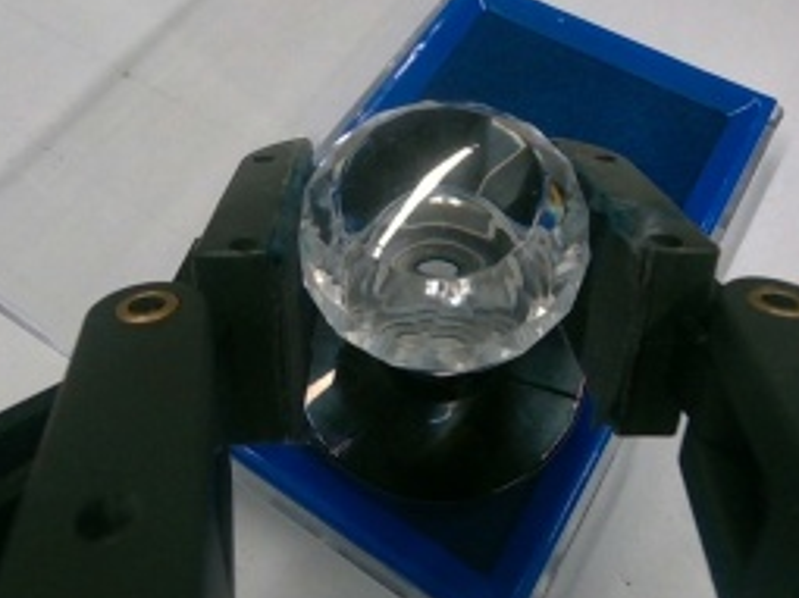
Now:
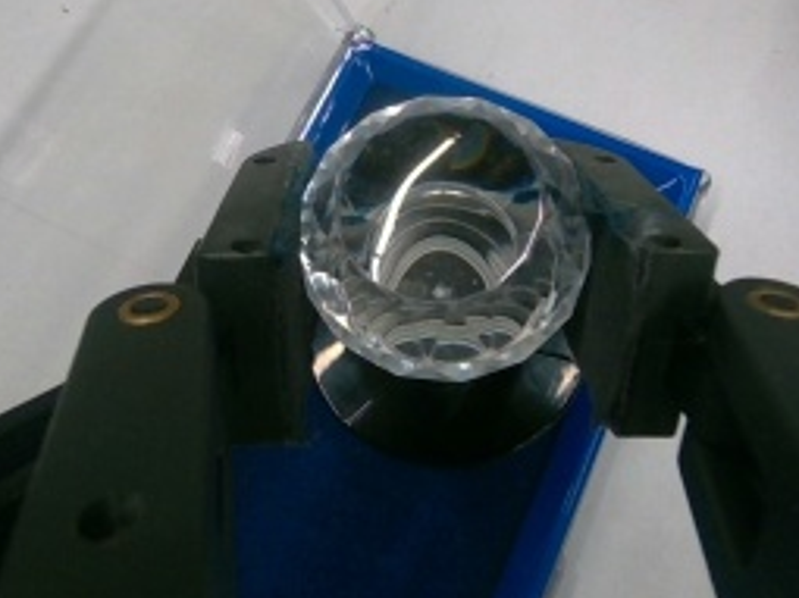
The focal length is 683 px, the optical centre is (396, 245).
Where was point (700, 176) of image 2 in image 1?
[773, 107]
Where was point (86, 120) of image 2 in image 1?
[224, 30]
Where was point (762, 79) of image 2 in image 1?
out of view
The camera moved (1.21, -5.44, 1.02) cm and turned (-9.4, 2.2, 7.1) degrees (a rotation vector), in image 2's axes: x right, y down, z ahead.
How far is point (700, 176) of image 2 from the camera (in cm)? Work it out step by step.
Same point in image 1: (773, 107)
Lens distortion: small
Without the rotation = (773, 107) rotated by (9.4, -2.2, -7.1) degrees = (731, -57)
Disparity in y = -57 − 176 = -233 px
Pixels from centre = -57 − 245 = -302 px
Depth = (focal length × move down − pixels from centre × move ahead) / disparity = (683 × (-5.44) − (-302) × 1.02) / (-233) = (-3715.52 − (-308.04)) / (-233) = -3407.48 / (-233) = 14.6 cm
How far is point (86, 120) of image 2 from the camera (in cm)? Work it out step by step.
Same point in image 1: (224, 30)
Lens distortion: small
Without the rotation = (224, 30) rotated by (9.4, -2.2, -7.1) degrees = (149, -77)
Disparity in y = -77 − 120 = -197 px
Pixels from centre = -77 − 245 = -322 px
Depth = (focal length × move down − pixels from centre × move ahead) / disparity = (683 × (-5.44) − (-322) × 1.02) / (-197) = (-3715.52 − (-328.44)) / (-197) = -3387.08 / (-197) = 17.2 cm
